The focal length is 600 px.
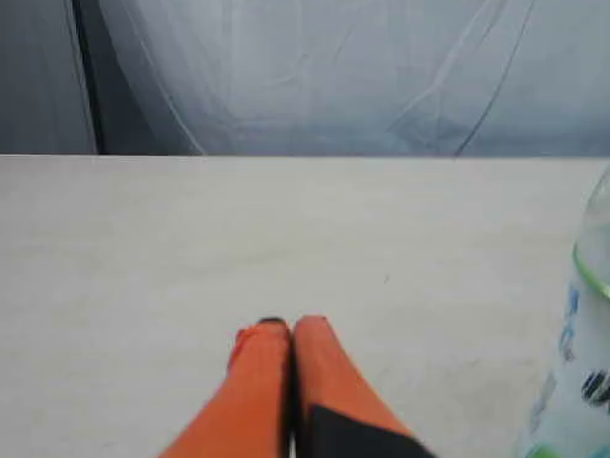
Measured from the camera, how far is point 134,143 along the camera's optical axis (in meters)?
0.839

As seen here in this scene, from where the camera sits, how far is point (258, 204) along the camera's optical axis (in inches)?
24.29

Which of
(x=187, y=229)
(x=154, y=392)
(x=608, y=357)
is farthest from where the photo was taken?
(x=187, y=229)

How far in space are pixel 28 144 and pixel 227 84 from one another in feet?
1.112

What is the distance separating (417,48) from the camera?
70.8 cm

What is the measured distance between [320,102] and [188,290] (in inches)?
13.78

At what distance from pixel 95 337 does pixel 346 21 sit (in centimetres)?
45.5

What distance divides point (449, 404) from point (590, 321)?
159 mm

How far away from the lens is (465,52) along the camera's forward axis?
0.708 metres

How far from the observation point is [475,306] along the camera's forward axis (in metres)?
0.470

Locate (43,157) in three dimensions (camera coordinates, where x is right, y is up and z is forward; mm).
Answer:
(-317, 86, 724)

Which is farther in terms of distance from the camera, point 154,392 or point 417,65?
point 417,65

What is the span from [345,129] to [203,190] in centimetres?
21.6

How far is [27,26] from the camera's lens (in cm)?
78.0

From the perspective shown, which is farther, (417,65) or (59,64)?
(59,64)

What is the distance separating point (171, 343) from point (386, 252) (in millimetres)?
207

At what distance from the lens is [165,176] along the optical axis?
0.678 metres

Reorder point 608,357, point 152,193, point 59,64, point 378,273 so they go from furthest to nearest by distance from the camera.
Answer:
point 59,64 > point 152,193 > point 378,273 > point 608,357

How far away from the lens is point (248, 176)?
0.677 m

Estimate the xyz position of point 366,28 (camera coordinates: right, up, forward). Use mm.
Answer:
(71, 232, 697)

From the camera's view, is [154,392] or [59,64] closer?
[154,392]

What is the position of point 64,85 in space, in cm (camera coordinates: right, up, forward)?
(-33.3, 19.9, 82.1)

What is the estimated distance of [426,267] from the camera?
1.694 ft
